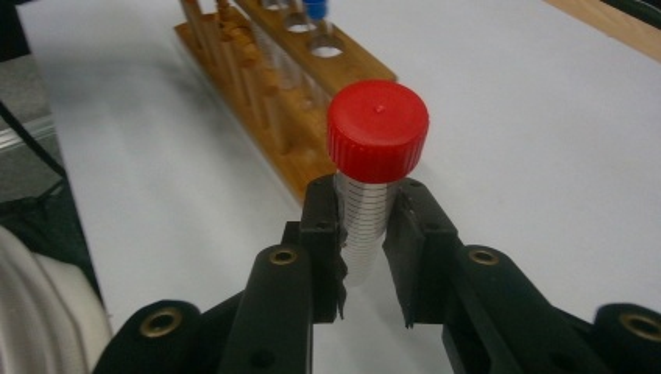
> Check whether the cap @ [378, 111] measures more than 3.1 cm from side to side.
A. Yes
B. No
B. No
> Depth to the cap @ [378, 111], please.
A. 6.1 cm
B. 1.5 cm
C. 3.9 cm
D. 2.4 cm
A. 6.1 cm
